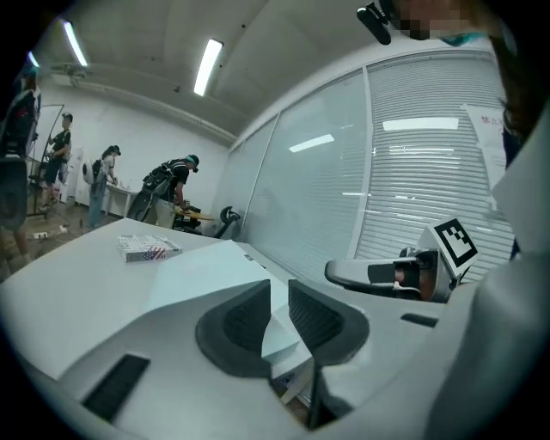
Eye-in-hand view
Check whether the distance from the camera to the surface at x=348, y=192 exceeds 300mm.
(1) Yes
(2) No
(1)

Work out how far the surface at x=259, y=190 is from the surface at x=369, y=305.
(1) 1282mm
(2) 2772mm
(1)

Relative to the surface at x=369, y=305, how far back does the surface at x=276, y=134 sit?
(1) 693mm
(2) 1280mm
(3) 2364mm
(2)

How far away from the viewer does the surface at x=371, y=155 sit?
(1) 130mm
(2) 507mm
(3) 257mm
(4) 999mm
(2)

Guess how far the surface at x=259, y=190 is from the lens.
(1) 2539mm
(2) 1273mm
(3) 5063mm
(4) 638mm
(2)

How far away does the surface at x=202, y=186 sit from the point where this was shot?
(1) 6485mm
(2) 4382mm
(3) 2961mm
(4) 9598mm
(3)

